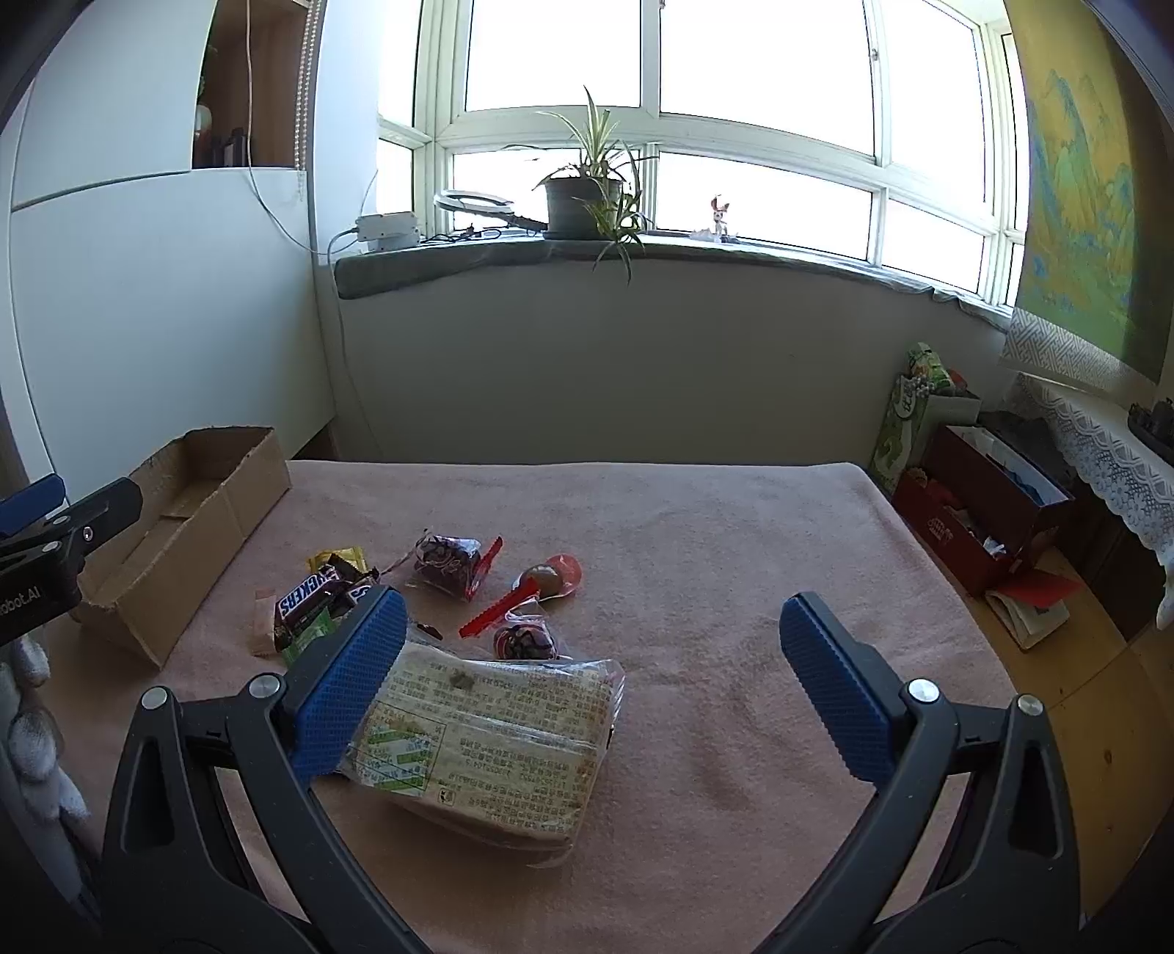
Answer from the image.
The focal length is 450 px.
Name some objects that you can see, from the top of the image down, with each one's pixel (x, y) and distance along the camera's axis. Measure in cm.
1. potted green plant: [598, 195]; 67.9 cm
2. white power adapter: [397, 230]; 74.7 cm
3. cardboard box: [910, 420]; 74.8 cm
4. cardboard box: [941, 536]; 64.4 cm
5. plastic-wrapped food package: [457, 567]; 27.3 cm
6. brown Snickers bar: [299, 607]; 23.9 cm
7. green snack wrapper: [321, 624]; 22.9 cm
8. plastic-wrapped food package: [524, 633]; 22.5 cm
9. plastic-wrapped food package: [511, 755]; 14.6 cm

